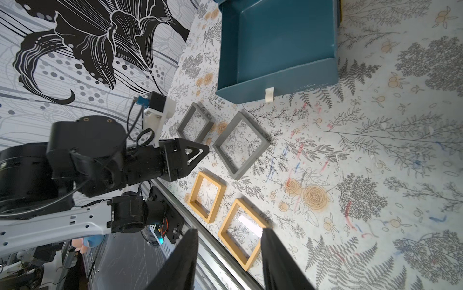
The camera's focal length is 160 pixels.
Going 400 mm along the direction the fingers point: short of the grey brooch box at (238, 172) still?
No
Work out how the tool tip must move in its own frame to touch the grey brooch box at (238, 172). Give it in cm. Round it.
2 cm to the right, 13 cm down, 24 cm forward
